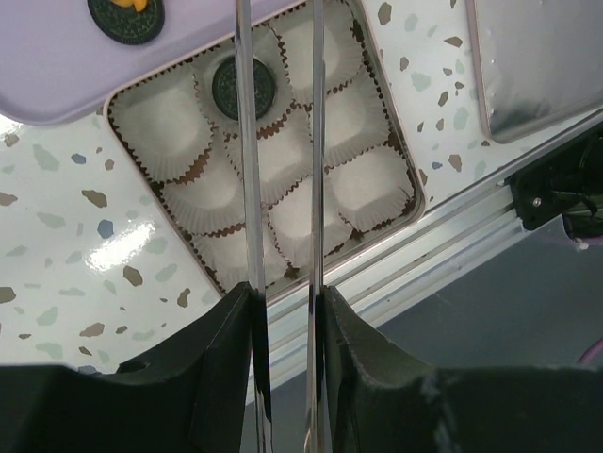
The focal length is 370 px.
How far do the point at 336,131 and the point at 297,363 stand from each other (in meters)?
0.236

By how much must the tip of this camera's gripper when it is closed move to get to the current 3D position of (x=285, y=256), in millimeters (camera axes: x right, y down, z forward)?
(-10, -2, 162)

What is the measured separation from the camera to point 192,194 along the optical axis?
0.883 feet

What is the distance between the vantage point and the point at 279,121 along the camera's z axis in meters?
0.267

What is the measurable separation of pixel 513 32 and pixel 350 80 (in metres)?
0.179

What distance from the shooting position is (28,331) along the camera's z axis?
0.301 m

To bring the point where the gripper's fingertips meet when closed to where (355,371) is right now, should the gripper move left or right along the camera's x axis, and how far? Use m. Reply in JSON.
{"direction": "right", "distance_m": 0.017}

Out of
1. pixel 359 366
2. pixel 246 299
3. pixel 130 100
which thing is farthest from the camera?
pixel 130 100

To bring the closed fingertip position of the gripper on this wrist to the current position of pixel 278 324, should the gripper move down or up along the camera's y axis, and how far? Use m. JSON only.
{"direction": "down", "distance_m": 0.068}

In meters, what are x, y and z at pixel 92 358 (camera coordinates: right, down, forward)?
(-0.191, 0.114, 0.324)

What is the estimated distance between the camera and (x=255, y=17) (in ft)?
0.875

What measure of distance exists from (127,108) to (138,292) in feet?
0.509

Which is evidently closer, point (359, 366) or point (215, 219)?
point (359, 366)

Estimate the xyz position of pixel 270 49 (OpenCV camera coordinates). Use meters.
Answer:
(-0.026, -0.127, 0.259)

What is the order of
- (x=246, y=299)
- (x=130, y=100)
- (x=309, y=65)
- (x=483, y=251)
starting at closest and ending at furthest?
(x=246, y=299), (x=130, y=100), (x=309, y=65), (x=483, y=251)

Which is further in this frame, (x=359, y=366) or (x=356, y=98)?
(x=356, y=98)

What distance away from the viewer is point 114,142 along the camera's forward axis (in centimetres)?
27.4

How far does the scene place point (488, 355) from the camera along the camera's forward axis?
17.69 inches

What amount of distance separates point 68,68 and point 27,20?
3.3 cm

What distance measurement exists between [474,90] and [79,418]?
14.97 inches

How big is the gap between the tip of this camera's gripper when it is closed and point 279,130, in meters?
0.154

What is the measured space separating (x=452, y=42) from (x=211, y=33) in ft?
0.671

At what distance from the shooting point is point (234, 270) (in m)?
0.302

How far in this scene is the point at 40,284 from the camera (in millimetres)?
292

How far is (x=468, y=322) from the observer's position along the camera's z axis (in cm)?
42.3

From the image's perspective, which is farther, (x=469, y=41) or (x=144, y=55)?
(x=469, y=41)

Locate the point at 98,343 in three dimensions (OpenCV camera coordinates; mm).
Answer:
(-185, 101, 321)
